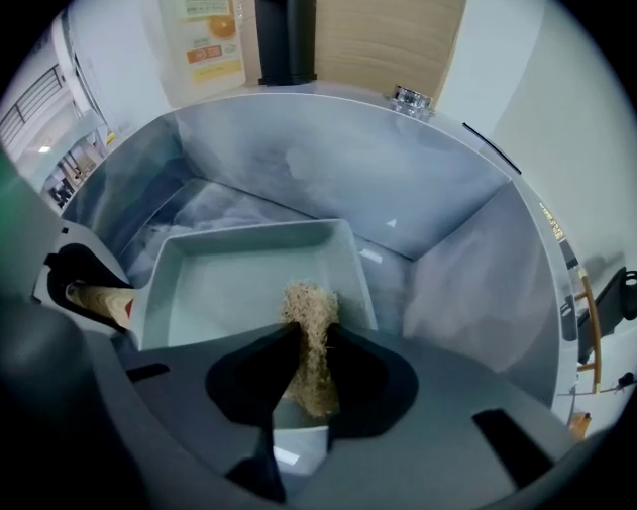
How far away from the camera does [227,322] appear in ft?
0.41

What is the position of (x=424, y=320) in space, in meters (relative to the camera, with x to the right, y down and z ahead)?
(0.086, 0.054, 0.104)

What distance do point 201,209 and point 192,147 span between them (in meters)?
0.10

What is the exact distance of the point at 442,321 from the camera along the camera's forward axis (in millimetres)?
84

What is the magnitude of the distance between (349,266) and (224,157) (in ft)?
0.66

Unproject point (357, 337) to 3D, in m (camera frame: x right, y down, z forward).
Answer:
(0.021, 0.045, 0.075)

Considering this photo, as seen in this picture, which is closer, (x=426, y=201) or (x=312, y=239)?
(x=426, y=201)

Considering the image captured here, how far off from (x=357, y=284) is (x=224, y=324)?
0.13 metres

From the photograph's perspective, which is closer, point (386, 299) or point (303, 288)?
point (303, 288)

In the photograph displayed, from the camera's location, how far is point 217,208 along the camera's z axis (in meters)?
0.20

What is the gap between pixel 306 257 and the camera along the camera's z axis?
0.16m

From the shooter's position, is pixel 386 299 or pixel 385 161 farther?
pixel 386 299

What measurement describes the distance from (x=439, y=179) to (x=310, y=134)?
0.10 metres

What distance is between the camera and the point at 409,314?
0.13 m

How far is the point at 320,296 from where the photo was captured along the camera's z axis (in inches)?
4.06

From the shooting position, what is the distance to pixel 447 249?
4.34 inches

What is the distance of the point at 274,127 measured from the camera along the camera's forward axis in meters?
0.10

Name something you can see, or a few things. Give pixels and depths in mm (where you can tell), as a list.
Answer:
- wooden handle [100,299]
- pale grey-green rectangular pan [247,286]: 143 mm
